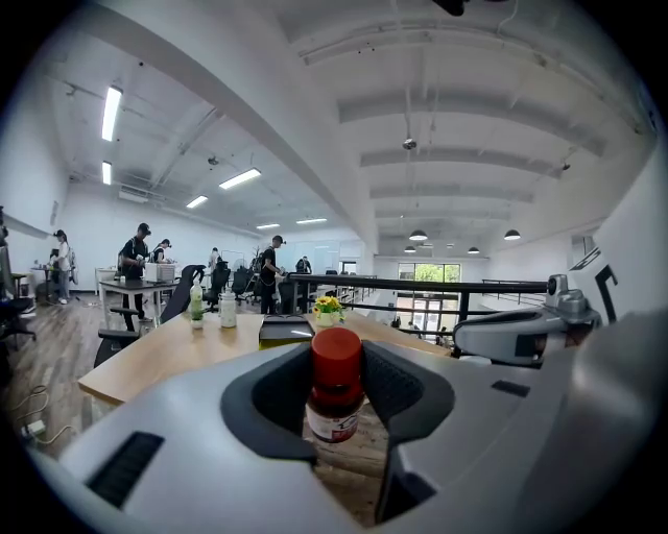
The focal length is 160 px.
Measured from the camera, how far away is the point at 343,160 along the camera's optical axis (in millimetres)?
2500

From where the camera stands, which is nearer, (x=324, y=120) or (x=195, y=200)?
(x=324, y=120)

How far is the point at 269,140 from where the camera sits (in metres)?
1.090

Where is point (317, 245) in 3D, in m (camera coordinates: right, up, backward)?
(-0.679, 0.845, -6.190)

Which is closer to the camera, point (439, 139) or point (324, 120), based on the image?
point (324, 120)

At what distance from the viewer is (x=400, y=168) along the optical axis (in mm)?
3439

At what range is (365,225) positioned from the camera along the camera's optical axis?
14.221 ft

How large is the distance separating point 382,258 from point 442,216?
110.59 inches

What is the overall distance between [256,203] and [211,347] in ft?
19.924

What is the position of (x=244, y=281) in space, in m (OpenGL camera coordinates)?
(-2.561, -0.407, -4.116)

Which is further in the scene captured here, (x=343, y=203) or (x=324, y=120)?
(x=343, y=203)

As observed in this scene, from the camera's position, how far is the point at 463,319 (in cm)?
106.3

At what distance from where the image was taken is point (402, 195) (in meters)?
4.386

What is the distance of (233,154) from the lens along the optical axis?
280.5cm

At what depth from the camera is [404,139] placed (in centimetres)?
253.4

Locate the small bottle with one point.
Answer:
(334, 397)

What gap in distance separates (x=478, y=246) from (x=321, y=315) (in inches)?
305.86

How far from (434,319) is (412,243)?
362.2cm
